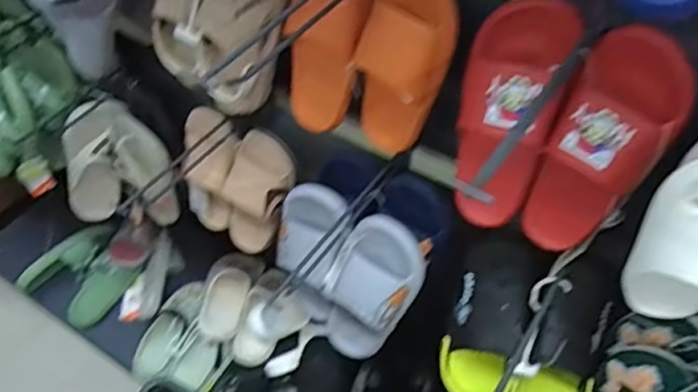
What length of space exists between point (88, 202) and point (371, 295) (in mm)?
677

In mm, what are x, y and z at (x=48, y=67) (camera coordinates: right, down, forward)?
(-595, -254, 1221)

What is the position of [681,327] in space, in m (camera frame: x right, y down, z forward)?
(0.464, 0.184, 0.861)

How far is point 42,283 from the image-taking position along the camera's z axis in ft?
5.680

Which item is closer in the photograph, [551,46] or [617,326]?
[551,46]

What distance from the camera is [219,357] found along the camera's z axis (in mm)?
1510

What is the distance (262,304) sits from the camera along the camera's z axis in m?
1.445

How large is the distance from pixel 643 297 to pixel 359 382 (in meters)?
0.719

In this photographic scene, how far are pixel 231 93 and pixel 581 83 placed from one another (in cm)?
47.9

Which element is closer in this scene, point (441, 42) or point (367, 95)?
point (441, 42)

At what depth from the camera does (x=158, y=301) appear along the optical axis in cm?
162.6

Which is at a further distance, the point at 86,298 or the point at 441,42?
the point at 86,298

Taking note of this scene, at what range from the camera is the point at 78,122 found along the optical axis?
115.4 centimetres

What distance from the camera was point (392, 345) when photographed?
1260mm

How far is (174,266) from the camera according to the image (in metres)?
1.710

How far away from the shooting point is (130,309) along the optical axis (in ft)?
5.566

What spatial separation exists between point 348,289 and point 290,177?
0.251 m

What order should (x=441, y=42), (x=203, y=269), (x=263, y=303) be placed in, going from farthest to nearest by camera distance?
(x=203, y=269)
(x=263, y=303)
(x=441, y=42)

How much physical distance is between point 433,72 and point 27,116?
0.926 m

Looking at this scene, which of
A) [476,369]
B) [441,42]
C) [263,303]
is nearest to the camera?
[441,42]

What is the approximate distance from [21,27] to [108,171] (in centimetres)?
37.0

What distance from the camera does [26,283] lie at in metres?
1.718

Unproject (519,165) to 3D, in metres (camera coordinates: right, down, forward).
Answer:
(0.196, -0.035, 0.711)
